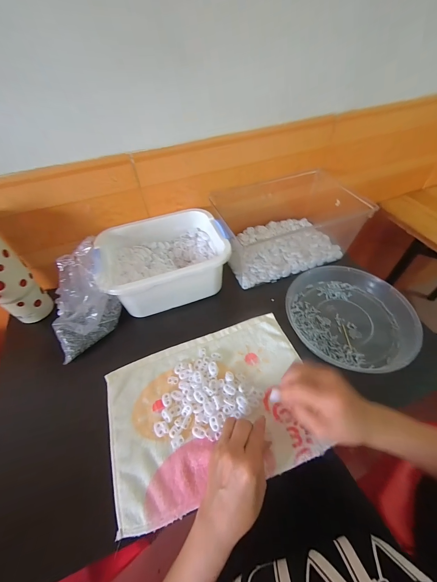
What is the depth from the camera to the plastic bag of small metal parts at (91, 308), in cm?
44.5
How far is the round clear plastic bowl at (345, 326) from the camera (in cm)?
47.4
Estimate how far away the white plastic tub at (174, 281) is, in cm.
51.7
